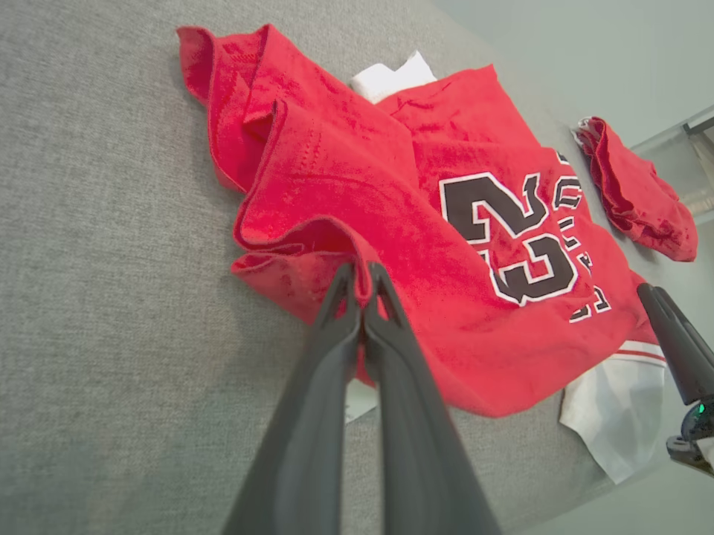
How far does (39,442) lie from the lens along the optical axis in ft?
0.353

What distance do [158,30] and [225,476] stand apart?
19.5 cm

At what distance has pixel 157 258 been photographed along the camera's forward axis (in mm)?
136

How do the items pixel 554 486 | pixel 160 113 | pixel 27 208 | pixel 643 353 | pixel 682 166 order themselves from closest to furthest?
pixel 27 208, pixel 160 113, pixel 554 486, pixel 643 353, pixel 682 166

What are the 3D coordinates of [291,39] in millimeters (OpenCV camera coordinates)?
(-38, -133, 205)

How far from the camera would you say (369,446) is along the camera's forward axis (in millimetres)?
170

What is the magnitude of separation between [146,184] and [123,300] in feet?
0.152

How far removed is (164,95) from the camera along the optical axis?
15.3 cm

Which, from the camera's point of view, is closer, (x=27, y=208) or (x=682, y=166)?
(x=27, y=208)

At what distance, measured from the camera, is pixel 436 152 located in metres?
0.207

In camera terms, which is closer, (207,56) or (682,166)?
(207,56)

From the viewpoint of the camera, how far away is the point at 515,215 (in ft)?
0.718

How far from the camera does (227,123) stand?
15.2cm

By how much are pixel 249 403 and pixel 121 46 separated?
16.1 cm

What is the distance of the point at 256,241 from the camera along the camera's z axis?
0.148m

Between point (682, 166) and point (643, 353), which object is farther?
point (682, 166)

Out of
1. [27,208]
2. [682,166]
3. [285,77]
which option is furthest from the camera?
[682,166]

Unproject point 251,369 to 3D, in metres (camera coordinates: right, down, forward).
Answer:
(-0.042, 0.042, 0.147)

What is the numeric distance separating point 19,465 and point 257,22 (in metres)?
0.222

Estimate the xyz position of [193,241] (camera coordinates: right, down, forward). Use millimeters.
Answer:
(-66, -11, 145)

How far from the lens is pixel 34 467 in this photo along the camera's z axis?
0.348ft

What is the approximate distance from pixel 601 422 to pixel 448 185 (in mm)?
206
